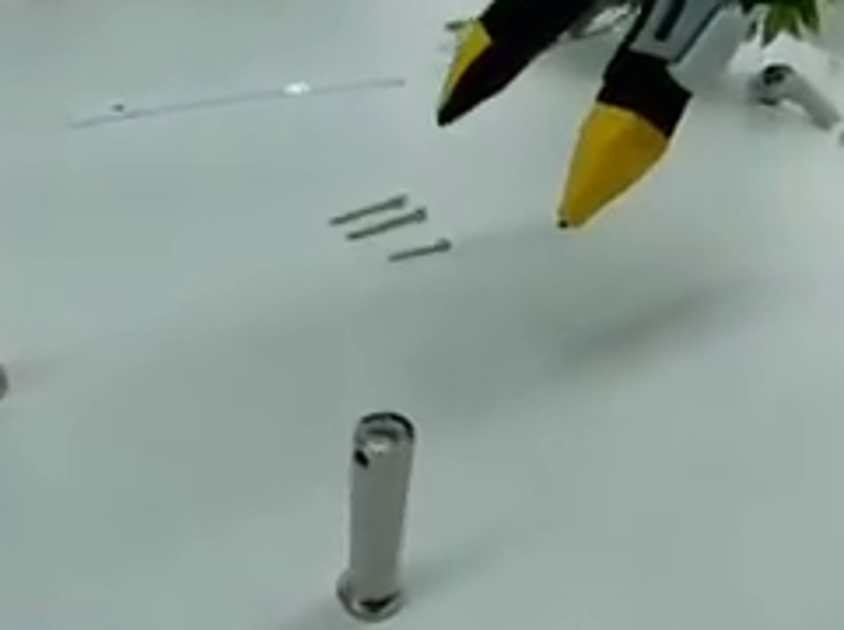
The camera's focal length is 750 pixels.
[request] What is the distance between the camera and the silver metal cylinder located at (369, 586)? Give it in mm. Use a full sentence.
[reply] From where the picture was taken, the silver metal cylinder located at (369, 586) is about 186 millimeters away.
